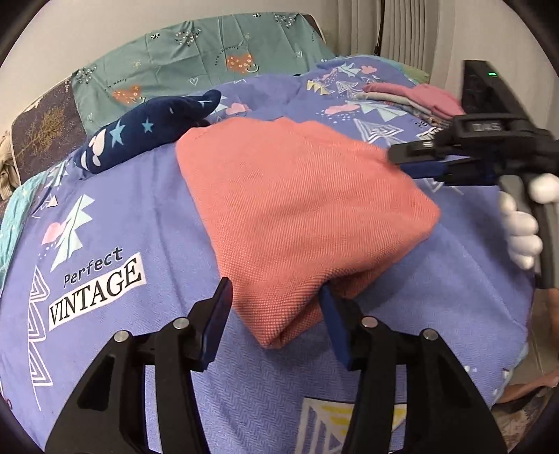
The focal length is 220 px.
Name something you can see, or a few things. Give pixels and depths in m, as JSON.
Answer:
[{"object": "salmon-pink knit garment", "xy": [300, 203], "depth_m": 0.156}, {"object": "teal sheet", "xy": [195, 70], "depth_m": 0.787}, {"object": "blue patterned bedspread", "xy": [115, 217], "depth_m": 0.221}, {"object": "navy star-print plush", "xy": [150, 129], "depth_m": 0.304}]

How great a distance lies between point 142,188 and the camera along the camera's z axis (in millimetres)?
249

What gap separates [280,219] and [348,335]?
9.4 centimetres

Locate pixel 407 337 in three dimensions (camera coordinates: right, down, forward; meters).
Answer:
(0.053, 0.045, 0.068)

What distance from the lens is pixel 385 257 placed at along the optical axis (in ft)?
0.421

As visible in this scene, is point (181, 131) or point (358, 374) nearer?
point (358, 374)

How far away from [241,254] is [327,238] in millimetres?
57

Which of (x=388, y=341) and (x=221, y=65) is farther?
(x=221, y=65)

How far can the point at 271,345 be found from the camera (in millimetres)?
122

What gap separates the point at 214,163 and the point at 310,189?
10.1 cm

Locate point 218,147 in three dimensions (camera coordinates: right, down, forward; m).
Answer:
(-0.064, -0.087, 0.218)

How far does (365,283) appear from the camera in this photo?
14.2cm

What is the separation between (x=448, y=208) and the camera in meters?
0.200

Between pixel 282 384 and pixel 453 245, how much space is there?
19.8cm

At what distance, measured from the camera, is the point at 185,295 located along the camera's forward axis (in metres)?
0.151

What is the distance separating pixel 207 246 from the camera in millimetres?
182

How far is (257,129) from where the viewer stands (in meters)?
0.235

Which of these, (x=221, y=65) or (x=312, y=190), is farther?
(x=221, y=65)
